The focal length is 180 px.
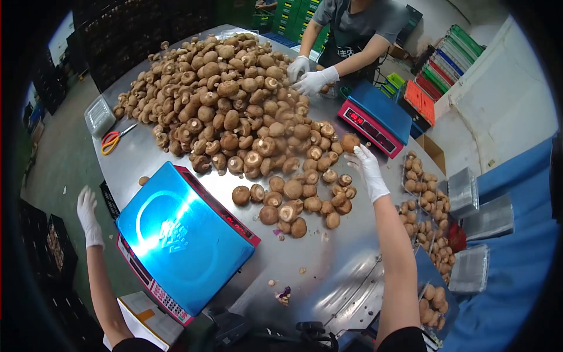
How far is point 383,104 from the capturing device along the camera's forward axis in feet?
2.023

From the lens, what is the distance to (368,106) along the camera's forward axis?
23.32 inches

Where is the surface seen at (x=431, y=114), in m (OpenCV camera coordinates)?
(1.311, -0.586, 1.213)

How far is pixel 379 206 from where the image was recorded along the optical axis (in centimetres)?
37.8

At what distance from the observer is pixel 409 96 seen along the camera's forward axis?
3.887ft

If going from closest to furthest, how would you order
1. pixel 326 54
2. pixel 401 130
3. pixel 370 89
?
pixel 401 130 < pixel 370 89 < pixel 326 54

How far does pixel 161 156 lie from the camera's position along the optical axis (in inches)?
18.05

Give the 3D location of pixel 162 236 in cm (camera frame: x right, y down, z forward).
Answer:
(-27.2, 12.6, 29.9)

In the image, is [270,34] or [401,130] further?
[270,34]

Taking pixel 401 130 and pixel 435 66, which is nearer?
pixel 401 130

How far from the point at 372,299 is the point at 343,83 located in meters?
0.878

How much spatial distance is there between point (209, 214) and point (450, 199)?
1.052 metres

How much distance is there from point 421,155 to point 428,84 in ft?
6.019

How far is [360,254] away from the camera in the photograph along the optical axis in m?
0.510

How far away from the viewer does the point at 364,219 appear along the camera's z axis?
0.589 metres

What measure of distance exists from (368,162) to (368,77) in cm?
67.7

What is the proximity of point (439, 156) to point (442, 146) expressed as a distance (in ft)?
0.555

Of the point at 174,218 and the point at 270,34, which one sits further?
the point at 270,34

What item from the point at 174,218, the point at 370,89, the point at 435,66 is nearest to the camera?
the point at 174,218

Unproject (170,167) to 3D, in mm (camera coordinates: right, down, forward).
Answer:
(-281, -23, 355)

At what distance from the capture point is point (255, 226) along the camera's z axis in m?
0.465

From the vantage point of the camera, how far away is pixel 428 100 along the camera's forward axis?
1305 millimetres

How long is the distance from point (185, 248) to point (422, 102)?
1.931 m
